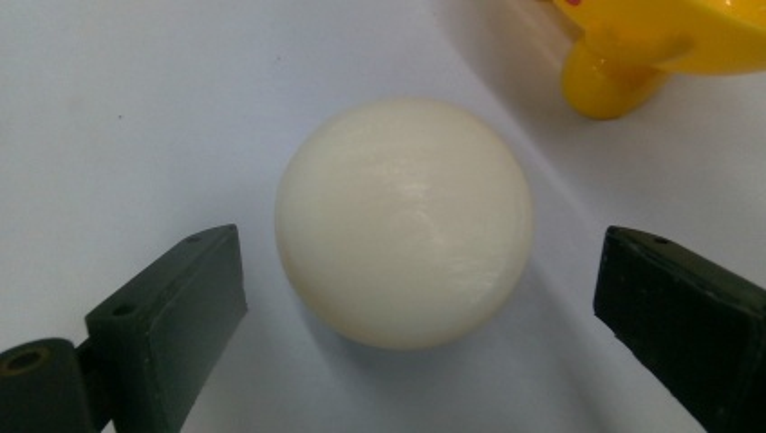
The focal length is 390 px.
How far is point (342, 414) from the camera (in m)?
0.117
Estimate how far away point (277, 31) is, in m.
0.158
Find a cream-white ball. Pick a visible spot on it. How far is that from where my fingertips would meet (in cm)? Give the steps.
Where the fingertips would meet: pixel (413, 239), depth: about 11.2 cm
Cream-white ball: pixel (405, 202), depth: about 9.4 cm
Forward = object depth - fingertip depth = 9.4 - 11.2 = -1.8 cm
Right of the fingertips: about -0.3 cm
Down from the fingertips: about -1.0 cm
Straight-line distance = sqrt(forward^2 + right^2 + down^2) = sqrt((-1.8)^2 + (-0.3)^2 + (-1.0)^2) = 2.1 cm
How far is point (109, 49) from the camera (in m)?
0.161
